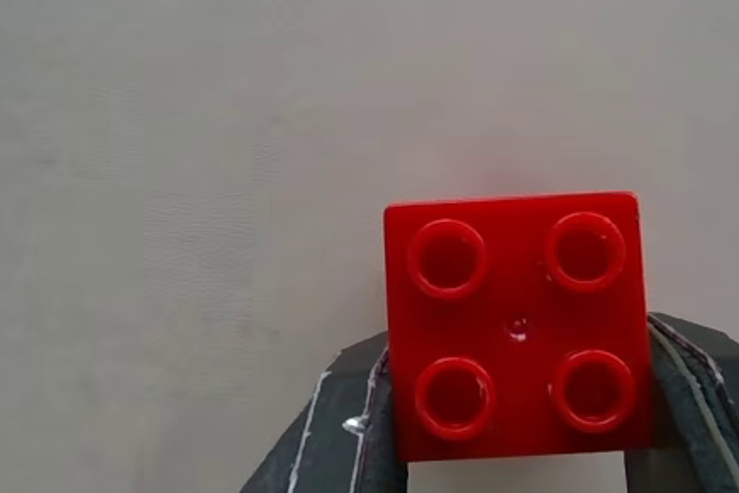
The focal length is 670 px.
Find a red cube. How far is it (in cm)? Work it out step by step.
Pixel: (516, 304)
Opposite edges: (388, 334), (645, 319)
Size in pixels = sqrt((645 - 388)**2 + (334 - 319)**2) = 257 px
True size ~ 3.2 cm
Distance = focal length * true size / size in pixels = 670 * 3.2 / 257 = 8.3 cm
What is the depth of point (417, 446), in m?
0.082
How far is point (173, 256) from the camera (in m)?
0.115
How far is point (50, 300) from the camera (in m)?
0.113
